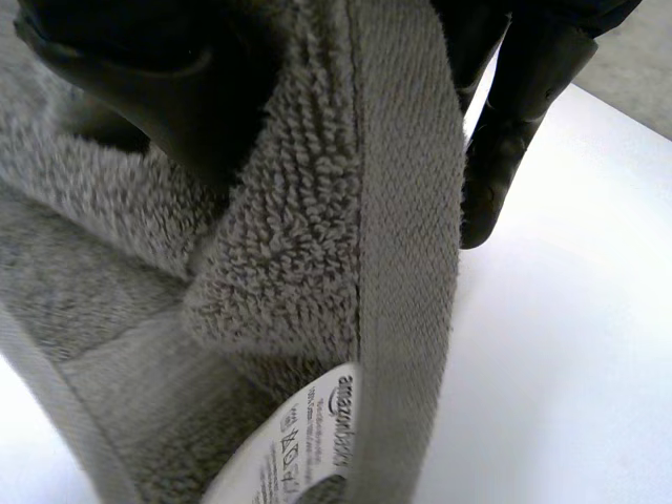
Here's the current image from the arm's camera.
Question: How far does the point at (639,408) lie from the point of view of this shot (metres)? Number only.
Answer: 0.187

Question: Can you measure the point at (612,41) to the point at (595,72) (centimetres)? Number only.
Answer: 3.5

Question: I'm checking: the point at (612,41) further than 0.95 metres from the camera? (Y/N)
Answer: N.

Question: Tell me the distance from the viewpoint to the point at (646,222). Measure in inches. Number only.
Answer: 12.6

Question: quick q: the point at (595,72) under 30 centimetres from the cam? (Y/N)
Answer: N.

